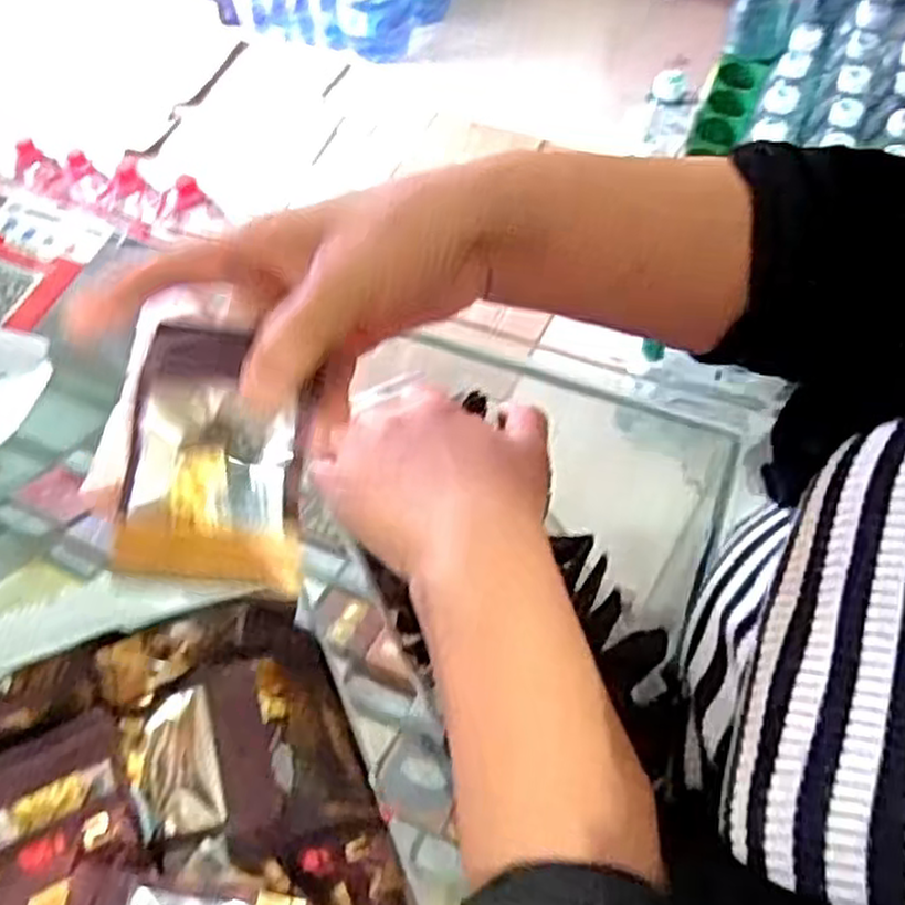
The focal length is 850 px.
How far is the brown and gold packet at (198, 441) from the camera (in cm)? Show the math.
Edges: (210, 320), (210, 581)
Actual span: about 10.1 cm
Span in the image = 581 - 320 = 261 px
Distance = focal length * actual span / span in the image = 850 * 10.1 / 261 = 32.9 cm
